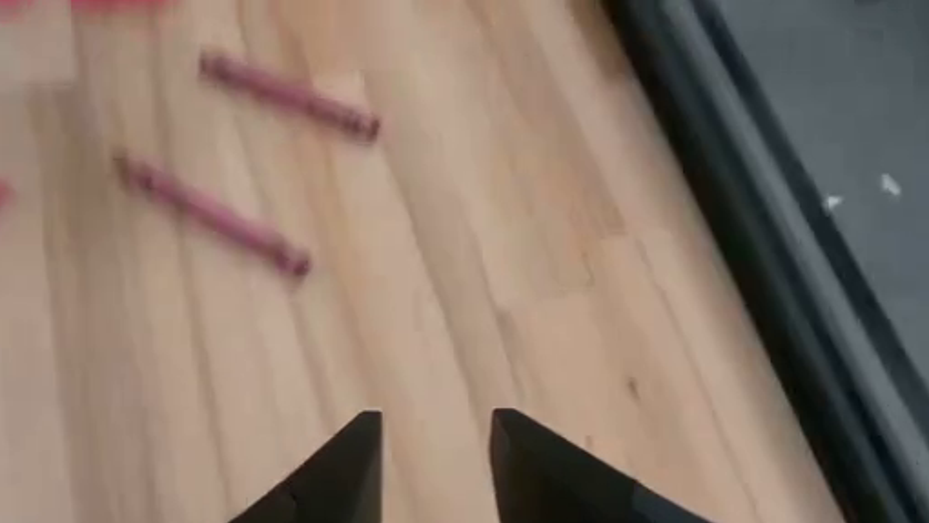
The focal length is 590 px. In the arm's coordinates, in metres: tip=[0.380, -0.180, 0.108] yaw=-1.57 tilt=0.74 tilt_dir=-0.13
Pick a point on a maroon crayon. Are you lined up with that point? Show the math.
Maroon crayon: pixel (232, 71)
Spot straight below the gripper: (381, 494)
Error right in the picture ≈ -0.069 m
Error up in the picture ≈ 0.178 m
Picture right, in the arm's axes = (cos(yaw), sin(yaw)) = (cos(-1.57), sin(-1.57)) = (0.001, -1.000)
Picture up, in the arm's axes = (-sin(yaw), cos(yaw)) = (1.000, 0.001)
Move = error right * picture right + error up * picture up = -0.069 * (0.001, -1.000) + 0.178 * (1.000, 0.001) = (0.178, 0.069) m
Target = tip + move = (0.380, -0.180) + (0.178, 0.069) = (0.558, -0.111) m
Length of the move = sqrt(0.178^2 + 0.069^2) = 0.191 m
Lined up (within 0.02 m)? 0.191 >= 0.02, so no
